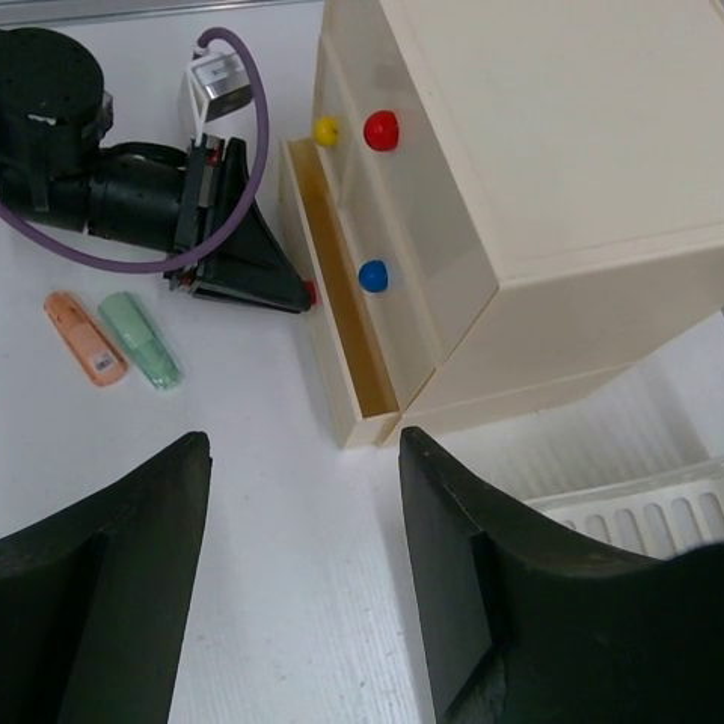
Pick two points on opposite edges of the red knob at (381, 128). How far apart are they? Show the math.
Actual span ≈ 1.8 cm
Edges: (381, 110), (381, 151)
Span in pixels = 151 - 110 = 41 px
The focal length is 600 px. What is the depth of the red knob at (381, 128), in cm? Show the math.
Distance from the camera = focal length · actual span / span in pixels = 600 · 1.8 / 41 = 26.3 cm
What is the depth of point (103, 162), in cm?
35.3
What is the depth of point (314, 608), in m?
0.392
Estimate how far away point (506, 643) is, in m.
0.062
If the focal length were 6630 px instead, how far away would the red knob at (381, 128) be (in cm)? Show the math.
Distance from the camera = focal length · actual span / span in pixels = 6630 · 1.8 / 41 = 291.1 cm
